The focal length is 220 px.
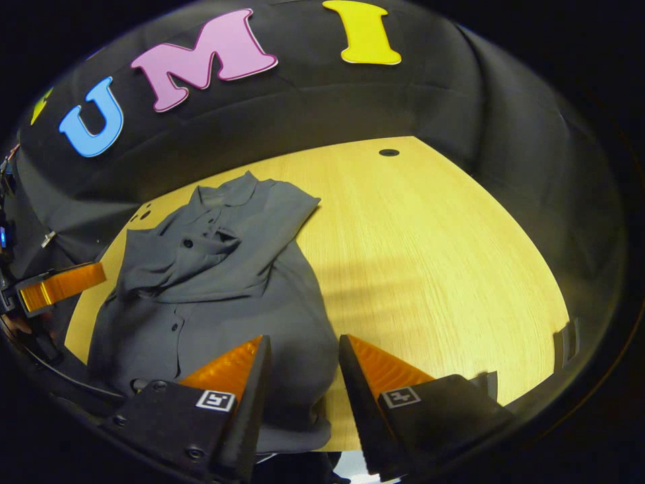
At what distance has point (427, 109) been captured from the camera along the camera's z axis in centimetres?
48.5

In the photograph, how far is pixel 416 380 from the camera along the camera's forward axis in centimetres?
7.7

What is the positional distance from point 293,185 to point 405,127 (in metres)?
0.45

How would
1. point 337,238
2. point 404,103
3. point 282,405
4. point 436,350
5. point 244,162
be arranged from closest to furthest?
1. point 282,405
2. point 436,350
3. point 337,238
4. point 404,103
5. point 244,162

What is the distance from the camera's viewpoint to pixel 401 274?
0.25 metres

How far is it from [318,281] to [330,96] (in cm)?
53.4

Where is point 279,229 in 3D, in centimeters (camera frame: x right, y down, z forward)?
(-6.5, -2.1, 32.0)

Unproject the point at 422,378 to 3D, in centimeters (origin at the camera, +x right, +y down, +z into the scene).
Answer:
(5.2, 7.5, 7.8)

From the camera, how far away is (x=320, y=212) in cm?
37.3

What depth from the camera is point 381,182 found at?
1.345ft

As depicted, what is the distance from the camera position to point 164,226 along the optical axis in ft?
1.53

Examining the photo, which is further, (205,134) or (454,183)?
(205,134)

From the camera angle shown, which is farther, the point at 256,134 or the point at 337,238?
the point at 256,134

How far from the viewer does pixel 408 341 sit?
0.18m

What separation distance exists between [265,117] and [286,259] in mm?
478

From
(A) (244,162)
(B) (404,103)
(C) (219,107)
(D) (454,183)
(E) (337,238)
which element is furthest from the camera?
(A) (244,162)

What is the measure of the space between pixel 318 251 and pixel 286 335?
141 millimetres

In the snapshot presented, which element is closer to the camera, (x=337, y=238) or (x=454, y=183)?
(x=337, y=238)

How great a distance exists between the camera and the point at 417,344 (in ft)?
0.58

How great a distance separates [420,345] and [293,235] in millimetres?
240

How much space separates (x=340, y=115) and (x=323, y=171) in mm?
220

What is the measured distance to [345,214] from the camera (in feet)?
1.16

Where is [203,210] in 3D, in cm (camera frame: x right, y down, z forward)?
(-29.7, -9.3, 48.1)
